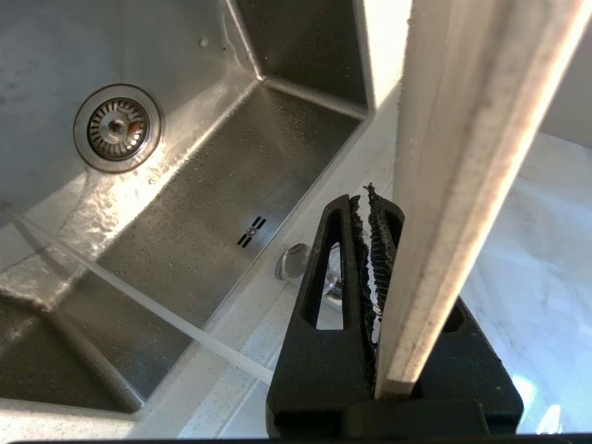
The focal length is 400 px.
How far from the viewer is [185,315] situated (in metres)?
0.509

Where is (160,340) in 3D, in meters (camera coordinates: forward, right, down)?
(0.501, -0.166, 0.145)

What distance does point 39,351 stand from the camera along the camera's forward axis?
0.439 metres

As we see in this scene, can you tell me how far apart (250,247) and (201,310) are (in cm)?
10.0

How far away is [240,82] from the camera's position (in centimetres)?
64.4

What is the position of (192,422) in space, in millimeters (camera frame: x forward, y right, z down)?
(525, -134, 262)

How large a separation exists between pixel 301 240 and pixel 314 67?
255 mm

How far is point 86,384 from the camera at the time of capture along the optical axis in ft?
1.456

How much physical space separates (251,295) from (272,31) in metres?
0.372

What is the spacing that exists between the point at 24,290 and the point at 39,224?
86 millimetres

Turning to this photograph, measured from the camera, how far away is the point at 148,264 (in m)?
0.551

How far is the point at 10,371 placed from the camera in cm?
36.4

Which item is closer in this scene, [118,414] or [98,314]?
[118,414]

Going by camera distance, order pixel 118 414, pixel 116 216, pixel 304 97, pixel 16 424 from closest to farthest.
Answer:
1. pixel 16 424
2. pixel 118 414
3. pixel 116 216
4. pixel 304 97

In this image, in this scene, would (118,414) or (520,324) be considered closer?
(118,414)

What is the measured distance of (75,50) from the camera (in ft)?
1.466

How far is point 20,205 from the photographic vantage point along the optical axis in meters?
0.468
